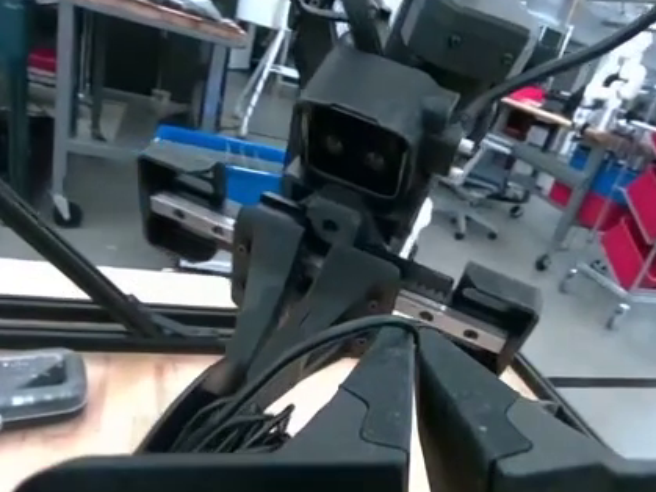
**Let me check the distance from the point at (475, 321) to the point at (102, 381). Report lengths in m. A rough figure will do. Number only.**
0.44

**Estimate, in the real 3D scene, the distance from the point at (122, 141) to the point at (0, 268). Report lengths in m. A rough figure will do. Number only.**
2.08

**The point at (102, 381) is how far from the camera? Report lengths in m. A rough figure will do. Number only.**
0.52

**Relative to the camera, is the point at (122, 141) nearer than the point at (365, 243)?**
No.

